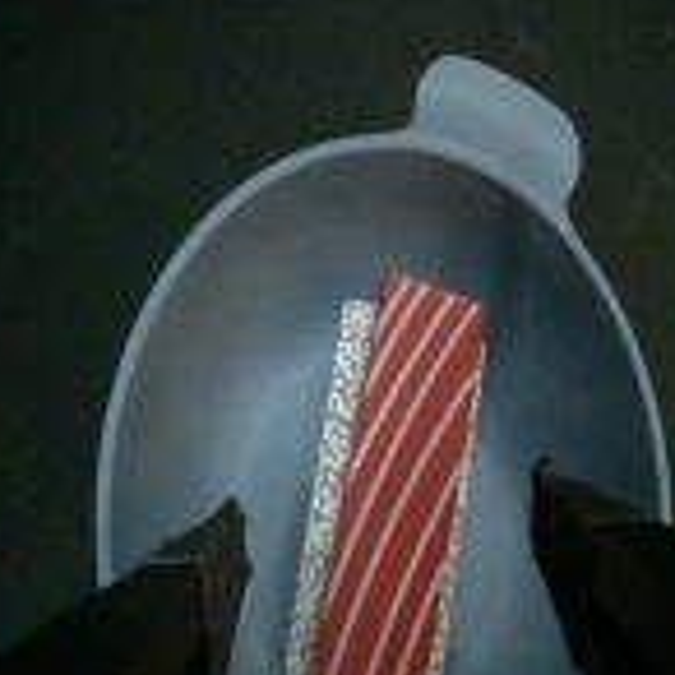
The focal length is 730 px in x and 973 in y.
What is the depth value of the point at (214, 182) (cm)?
About 20.6 cm.
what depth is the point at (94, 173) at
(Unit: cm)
About 20.5 cm.
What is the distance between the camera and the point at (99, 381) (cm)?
About 19.5 cm.
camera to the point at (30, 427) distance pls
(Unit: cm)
About 19.3 cm.
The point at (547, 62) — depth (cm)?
About 21.6 cm.
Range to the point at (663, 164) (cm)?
About 21.4 cm.
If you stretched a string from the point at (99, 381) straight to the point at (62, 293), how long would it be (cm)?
About 2.1 cm.
